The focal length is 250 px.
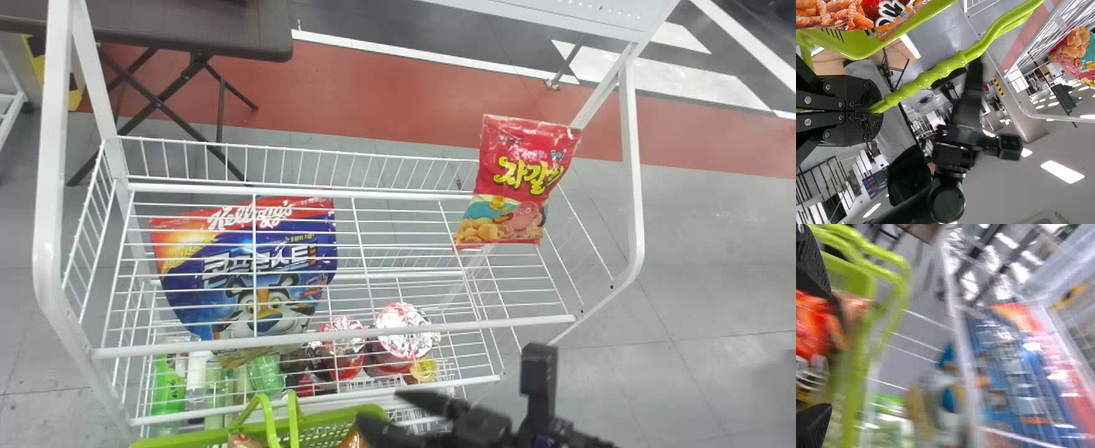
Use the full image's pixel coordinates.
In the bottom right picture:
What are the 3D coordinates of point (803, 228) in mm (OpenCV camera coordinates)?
(-68, -52, 118)

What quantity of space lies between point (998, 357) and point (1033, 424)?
116 mm

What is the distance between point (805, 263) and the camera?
124 mm

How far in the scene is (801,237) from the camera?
11.7 centimetres

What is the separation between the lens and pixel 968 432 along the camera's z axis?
38.4cm

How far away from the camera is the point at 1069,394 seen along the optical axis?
0.387 metres

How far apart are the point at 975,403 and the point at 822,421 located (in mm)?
118

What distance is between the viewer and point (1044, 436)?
33.9cm

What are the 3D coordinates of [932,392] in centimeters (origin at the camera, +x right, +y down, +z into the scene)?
(-2.5, 10.2, 45.4)

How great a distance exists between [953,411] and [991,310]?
0.629 ft

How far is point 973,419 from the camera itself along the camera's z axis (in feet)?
0.659

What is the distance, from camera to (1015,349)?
418 mm

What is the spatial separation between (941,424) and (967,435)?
5.1 cm

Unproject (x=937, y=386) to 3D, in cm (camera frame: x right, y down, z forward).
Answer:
(-1.4, 9.2, 45.1)

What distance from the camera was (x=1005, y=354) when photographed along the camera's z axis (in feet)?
1.365

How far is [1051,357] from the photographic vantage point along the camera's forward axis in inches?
16.72

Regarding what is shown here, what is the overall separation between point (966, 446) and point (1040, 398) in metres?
0.132

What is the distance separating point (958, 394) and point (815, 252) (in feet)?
1.101
